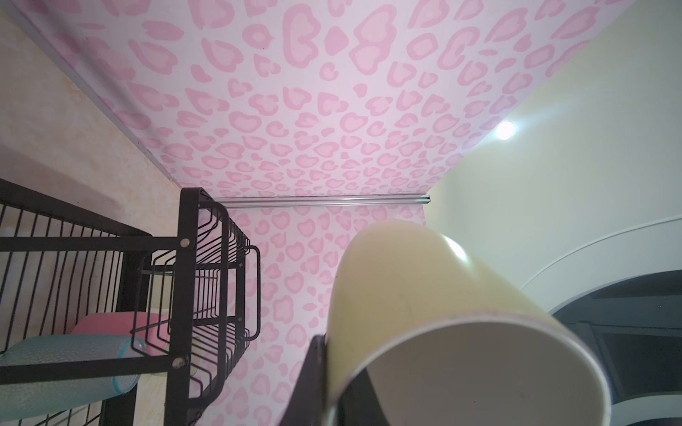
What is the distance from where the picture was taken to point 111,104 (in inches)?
18.81

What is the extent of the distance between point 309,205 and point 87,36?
706mm

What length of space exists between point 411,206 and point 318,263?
0.476 metres

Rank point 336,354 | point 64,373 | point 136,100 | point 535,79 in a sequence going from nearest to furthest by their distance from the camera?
point 336,354
point 64,373
point 136,100
point 535,79

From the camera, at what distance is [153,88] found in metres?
0.459

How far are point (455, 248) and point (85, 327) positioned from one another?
507mm

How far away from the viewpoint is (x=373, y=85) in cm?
51.7

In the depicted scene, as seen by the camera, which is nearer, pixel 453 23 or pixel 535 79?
pixel 453 23

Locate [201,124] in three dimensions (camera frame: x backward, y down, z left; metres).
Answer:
(-0.554, -0.194, 0.303)

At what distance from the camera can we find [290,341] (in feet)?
2.708

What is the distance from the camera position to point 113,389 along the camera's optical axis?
273 mm

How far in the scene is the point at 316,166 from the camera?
775mm

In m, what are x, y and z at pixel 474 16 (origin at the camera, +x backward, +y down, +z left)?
(-0.408, -0.316, -0.245)

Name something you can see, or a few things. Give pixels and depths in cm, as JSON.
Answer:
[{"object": "teal tumbler", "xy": [65, 349], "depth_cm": 27.4}, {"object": "rack", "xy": [185, 258], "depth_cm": 22.6}]

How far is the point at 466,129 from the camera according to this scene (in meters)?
0.694

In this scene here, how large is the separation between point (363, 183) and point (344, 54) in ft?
1.684

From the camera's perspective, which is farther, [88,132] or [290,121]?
[290,121]

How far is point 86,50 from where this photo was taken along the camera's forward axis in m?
0.380
